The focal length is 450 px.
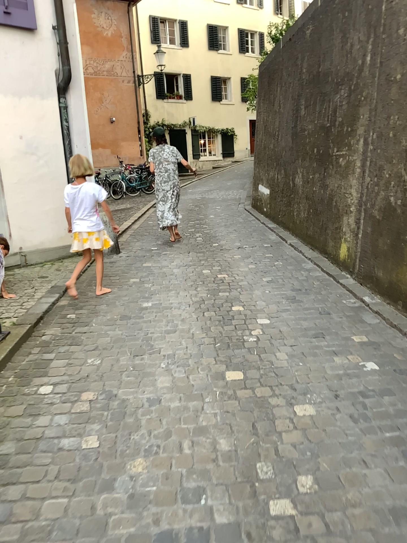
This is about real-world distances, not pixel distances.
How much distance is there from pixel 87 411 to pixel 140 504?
2.46 feet

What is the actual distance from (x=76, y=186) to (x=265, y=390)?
2.53 metres

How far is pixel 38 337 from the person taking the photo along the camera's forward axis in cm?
334

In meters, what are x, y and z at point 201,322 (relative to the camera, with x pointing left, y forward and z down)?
(0.02, 3.58, 0.41)

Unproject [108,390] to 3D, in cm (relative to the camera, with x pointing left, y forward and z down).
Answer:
(56, 264, 70)

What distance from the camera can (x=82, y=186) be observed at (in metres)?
4.05

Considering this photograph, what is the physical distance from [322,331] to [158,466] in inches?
70.2

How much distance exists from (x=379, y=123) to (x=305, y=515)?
3.35 metres

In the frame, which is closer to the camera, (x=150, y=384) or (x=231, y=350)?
(x=150, y=384)

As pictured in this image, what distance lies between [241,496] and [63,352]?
173 centimetres

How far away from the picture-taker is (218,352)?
3.08m

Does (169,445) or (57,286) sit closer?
(169,445)

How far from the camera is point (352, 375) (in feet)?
8.96

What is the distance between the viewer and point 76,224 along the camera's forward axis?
4051 mm

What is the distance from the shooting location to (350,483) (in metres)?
1.89

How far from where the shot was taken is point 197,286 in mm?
4430

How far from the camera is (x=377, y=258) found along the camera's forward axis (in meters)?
3.97

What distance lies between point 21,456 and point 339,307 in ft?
8.82

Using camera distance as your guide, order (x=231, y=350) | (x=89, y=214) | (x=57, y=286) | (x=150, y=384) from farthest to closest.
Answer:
(x=57, y=286) → (x=89, y=214) → (x=231, y=350) → (x=150, y=384)

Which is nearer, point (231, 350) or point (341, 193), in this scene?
point (231, 350)

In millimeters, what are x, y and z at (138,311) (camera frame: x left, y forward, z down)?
(562, 3826, 354)

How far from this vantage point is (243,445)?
214cm

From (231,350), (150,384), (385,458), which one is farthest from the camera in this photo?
(231,350)
